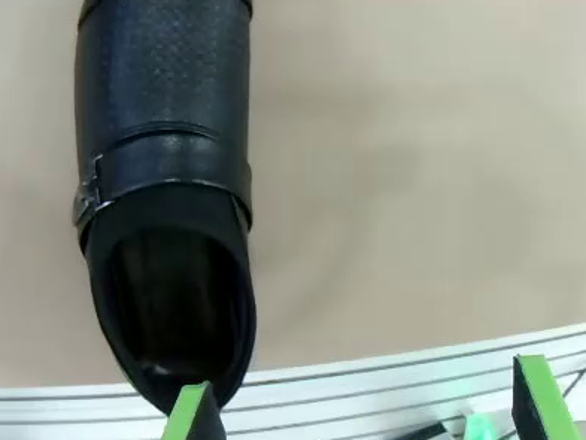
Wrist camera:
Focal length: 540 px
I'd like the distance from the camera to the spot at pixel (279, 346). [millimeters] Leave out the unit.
345
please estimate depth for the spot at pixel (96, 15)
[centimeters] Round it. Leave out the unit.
22
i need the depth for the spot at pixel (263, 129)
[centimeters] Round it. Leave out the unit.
29
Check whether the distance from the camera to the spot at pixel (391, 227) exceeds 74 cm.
No
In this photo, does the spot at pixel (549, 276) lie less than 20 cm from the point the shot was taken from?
No
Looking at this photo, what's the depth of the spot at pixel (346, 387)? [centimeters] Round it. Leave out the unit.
54
